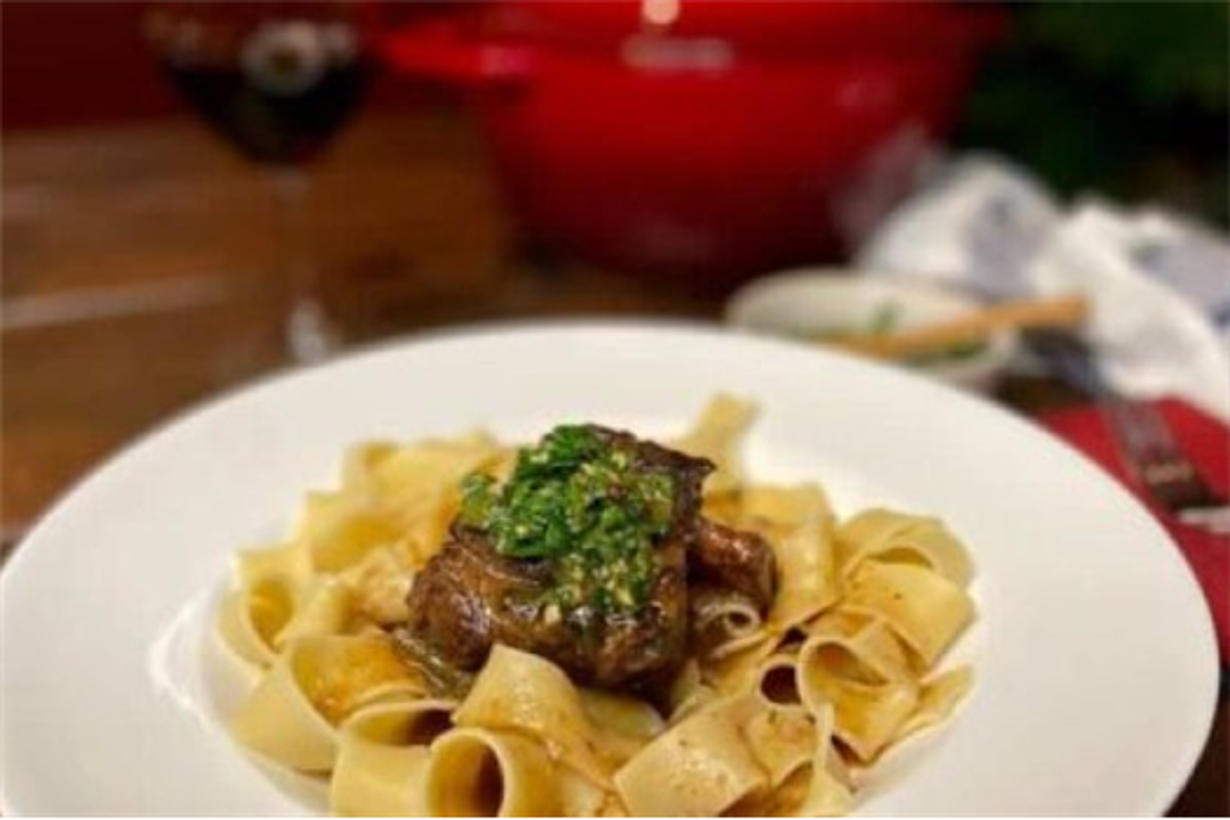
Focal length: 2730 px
(1) How far should the jaws open to grab the red wine?
Solution: ~2.7 inches
(2) I want to know how far the glass stem at pixel x=301, y=270 is from the pot handle at pixel x=455, y=57.
Solution: ~4.8 inches
(3) how far away is the small white bowl at pixel x=861, y=310 from the red wine at pixel x=275, y=90
Solution: ~9.3 inches
(4) Report the depth value at the red wine.
Solution: ~39.5 inches
